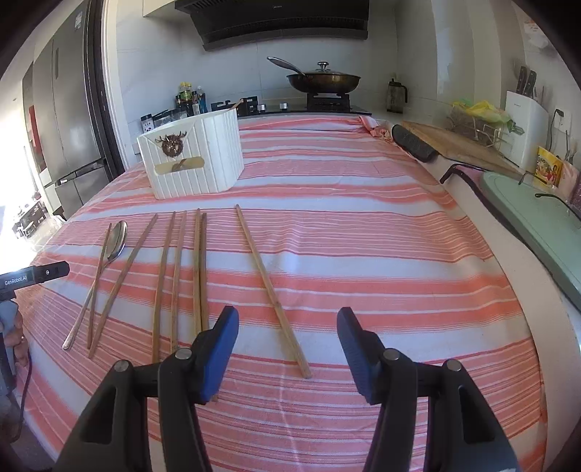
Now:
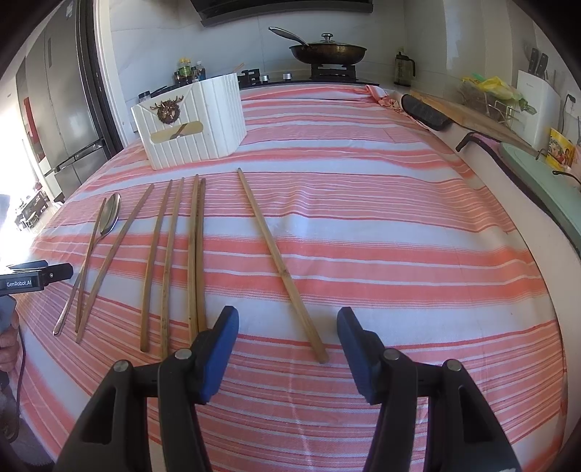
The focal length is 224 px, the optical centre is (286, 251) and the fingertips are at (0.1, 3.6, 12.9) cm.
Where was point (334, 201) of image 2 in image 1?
[322, 239]
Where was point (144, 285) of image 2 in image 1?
[153, 310]
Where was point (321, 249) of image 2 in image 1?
[308, 284]
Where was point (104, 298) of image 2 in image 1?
[115, 320]
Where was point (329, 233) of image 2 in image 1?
[316, 269]
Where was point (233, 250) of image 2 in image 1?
[232, 283]
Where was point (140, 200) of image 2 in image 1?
[145, 229]
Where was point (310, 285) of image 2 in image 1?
[298, 315]
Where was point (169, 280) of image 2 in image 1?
[177, 307]
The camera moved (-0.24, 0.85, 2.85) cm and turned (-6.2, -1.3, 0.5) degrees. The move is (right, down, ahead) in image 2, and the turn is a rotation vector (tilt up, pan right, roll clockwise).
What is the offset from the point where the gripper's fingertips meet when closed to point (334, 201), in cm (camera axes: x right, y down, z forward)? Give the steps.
Match in image 1: (322, 239)
Lens distortion: too large to triangulate
Estimated depth ≈ 20.2 cm
Right of the camera ≈ 4.5 cm
Down from the camera ≈ -4.6 cm
Offset = (right, down, depth) - fingertips = (4.5, -4.6, 20.2) - (0.1, 3.6, 12.9) = (4.4, -8.2, 7.3) cm
Between the fingers? no
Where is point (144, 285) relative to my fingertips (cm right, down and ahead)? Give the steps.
Match in image 1: (153, 310)
Lens distortion: significant, but it mostly cancels in the depth
With the camera's turn undone = (153, 310) rotated by (6.2, 1.3, -0.5) degrees = (163, 285)
Shift in x = 163 - 144 = 19 px
Pixels from centre = 163 - 286 = -123 px
Depth = (focal length · move right - pixels from centre · move ahead) / shift = (224 · (-0.24) - (-123) · 2.85) / 19 = (-53.76 - (-350.55)) / 19 = 296.79 / 19 = 15.6 cm
Right of the camera ≈ -11.7 cm
Down from the camera ≈ 2.8 cm
Offset = (right, down, depth) - fingertips = (-11.7, 2.8, 15.6) - (0.1, 3.6, 12.9) = (-11.8, -0.8, 2.7) cm
Between the fingers? no
